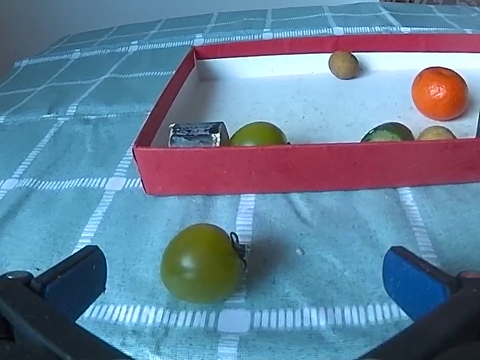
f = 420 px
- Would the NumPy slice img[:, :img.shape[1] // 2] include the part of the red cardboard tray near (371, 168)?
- no
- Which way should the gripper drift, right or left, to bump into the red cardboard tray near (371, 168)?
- right
